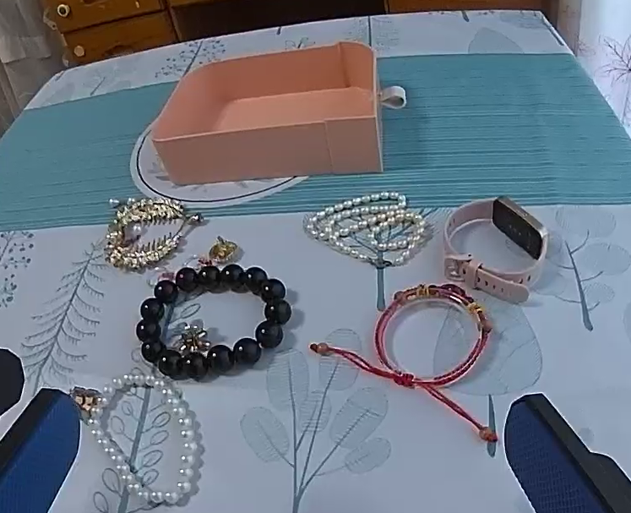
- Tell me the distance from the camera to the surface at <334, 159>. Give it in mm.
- Roughly 374 millimeters.
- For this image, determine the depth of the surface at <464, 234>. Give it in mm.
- Close to 324 millimeters.
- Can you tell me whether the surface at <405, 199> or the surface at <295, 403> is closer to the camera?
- It's the surface at <295, 403>.
